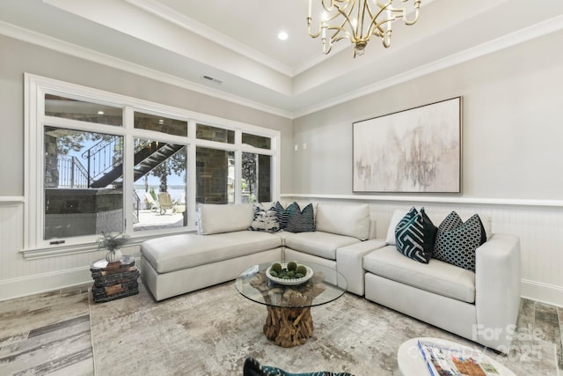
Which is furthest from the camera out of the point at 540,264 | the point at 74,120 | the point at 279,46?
the point at 279,46

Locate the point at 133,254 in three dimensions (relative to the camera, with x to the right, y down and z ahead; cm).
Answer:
(-201, 91, 325)

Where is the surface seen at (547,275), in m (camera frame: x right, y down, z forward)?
(2.64, 0.87, 2.38)

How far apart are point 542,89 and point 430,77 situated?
3.58 feet

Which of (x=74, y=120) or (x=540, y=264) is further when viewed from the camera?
(x=74, y=120)

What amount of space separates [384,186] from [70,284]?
13.9 ft

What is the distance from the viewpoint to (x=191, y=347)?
5.69 ft

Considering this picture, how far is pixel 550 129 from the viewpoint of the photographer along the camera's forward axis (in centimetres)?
237

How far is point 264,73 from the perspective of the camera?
12.3 feet

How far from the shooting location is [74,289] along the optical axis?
8.96ft

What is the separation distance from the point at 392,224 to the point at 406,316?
101 cm

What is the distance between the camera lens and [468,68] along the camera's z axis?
284 centimetres

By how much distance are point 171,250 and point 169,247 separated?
9 centimetres

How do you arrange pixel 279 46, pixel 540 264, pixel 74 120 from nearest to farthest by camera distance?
1. pixel 540 264
2. pixel 74 120
3. pixel 279 46

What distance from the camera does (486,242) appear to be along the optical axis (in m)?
1.96

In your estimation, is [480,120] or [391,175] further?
[391,175]

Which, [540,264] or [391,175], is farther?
[391,175]

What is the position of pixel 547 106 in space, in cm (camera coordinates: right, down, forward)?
(265, -81, 238)

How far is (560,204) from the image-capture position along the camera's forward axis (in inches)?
89.4

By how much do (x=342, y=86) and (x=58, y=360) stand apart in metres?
4.28

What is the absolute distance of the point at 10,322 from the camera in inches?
80.7

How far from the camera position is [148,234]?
11.1 feet

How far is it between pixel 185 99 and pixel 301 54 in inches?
74.7
